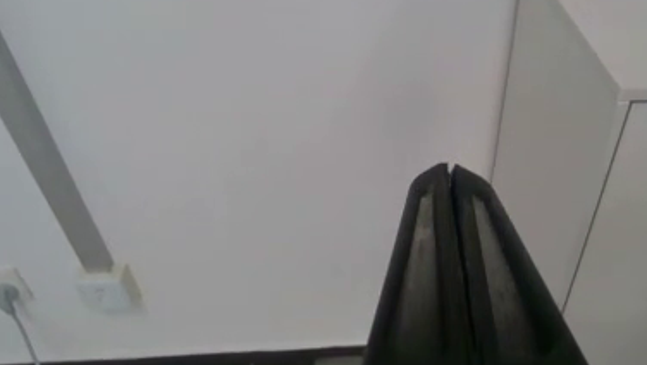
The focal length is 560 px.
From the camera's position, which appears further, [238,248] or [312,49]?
[238,248]

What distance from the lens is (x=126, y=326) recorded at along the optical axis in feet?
3.572

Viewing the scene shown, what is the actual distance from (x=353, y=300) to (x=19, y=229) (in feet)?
1.795

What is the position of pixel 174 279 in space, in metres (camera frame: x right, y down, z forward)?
(-0.250, 0.168, 1.002)

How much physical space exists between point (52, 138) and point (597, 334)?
73.4cm

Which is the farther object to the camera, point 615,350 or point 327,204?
point 327,204

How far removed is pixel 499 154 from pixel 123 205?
562 millimetres

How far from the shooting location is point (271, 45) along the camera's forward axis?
2.344 ft

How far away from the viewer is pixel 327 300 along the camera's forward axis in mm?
1032

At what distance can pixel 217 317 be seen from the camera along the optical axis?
42.09 inches

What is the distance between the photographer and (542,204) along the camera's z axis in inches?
22.40

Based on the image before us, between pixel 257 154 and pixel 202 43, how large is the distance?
0.172m

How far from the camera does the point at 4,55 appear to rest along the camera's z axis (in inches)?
28.94

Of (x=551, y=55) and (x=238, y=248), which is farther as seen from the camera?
(x=238, y=248)

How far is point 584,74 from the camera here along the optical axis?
446 millimetres

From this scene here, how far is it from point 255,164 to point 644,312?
1.778ft

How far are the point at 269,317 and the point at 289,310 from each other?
1.69 inches

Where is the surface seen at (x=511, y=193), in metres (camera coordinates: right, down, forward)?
(0.242, 0.014, 0.697)

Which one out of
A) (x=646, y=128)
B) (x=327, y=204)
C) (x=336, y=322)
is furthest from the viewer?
(x=336, y=322)

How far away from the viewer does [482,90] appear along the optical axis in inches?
29.00

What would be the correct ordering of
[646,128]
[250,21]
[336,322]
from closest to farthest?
[646,128] < [250,21] < [336,322]

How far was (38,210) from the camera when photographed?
2.985 feet

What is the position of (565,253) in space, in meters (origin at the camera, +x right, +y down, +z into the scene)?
(0.231, 0.068, 0.510)
